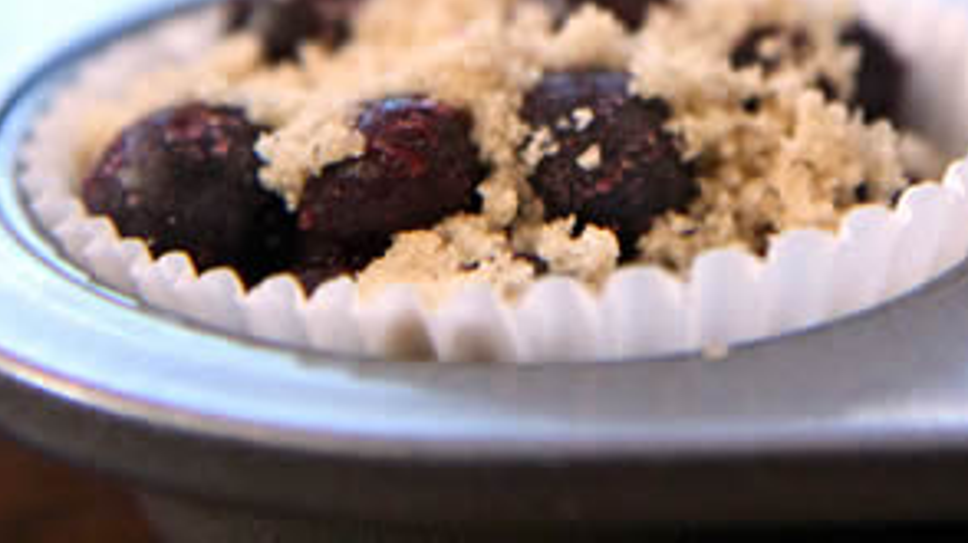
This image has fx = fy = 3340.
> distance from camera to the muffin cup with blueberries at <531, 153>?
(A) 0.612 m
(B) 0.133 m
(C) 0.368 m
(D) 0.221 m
(D)
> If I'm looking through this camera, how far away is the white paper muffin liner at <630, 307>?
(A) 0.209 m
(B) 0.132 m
(A)
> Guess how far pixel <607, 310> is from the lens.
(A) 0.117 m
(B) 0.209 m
(B)
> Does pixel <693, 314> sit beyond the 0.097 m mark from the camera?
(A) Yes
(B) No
(A)
